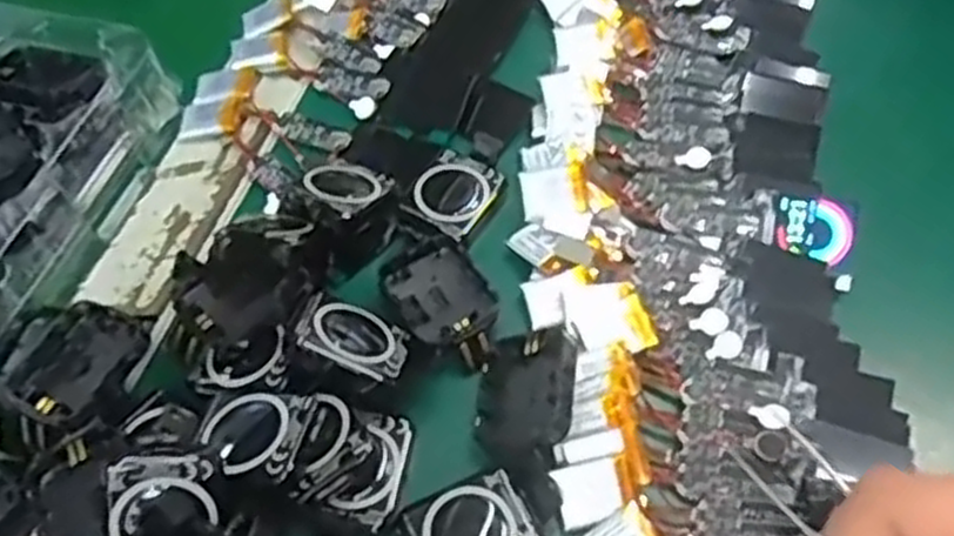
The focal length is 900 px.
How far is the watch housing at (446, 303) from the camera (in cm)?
31.4
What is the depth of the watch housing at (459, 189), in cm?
34.6
